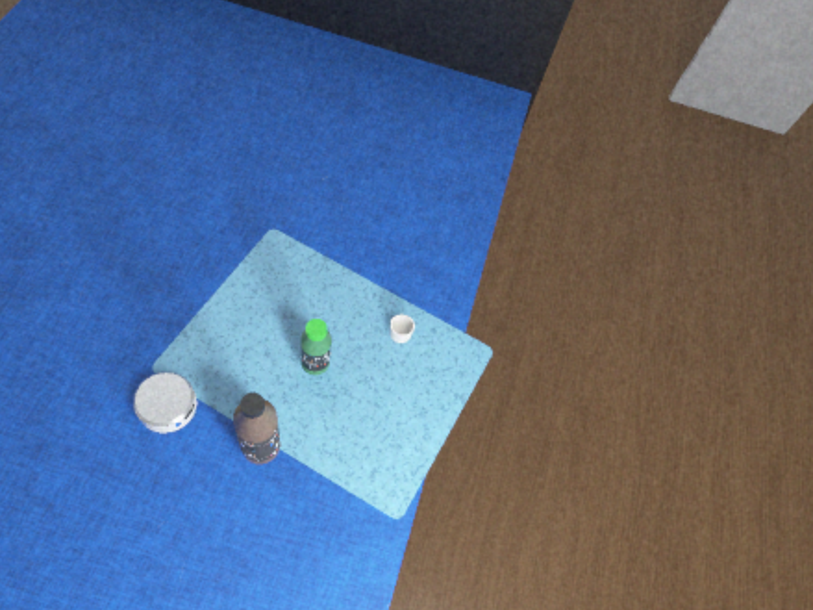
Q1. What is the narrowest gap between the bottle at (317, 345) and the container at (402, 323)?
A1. 4 inches

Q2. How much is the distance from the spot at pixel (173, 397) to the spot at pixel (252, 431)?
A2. 7 inches

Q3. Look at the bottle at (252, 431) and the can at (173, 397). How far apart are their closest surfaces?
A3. 3 inches

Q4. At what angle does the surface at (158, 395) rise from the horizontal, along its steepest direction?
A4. 0°

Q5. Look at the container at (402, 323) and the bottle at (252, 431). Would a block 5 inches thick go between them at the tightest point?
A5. yes

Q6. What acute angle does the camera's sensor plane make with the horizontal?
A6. 31°

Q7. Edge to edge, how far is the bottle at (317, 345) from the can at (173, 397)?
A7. 6 inches

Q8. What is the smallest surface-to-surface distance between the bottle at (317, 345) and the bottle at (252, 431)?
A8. 4 inches

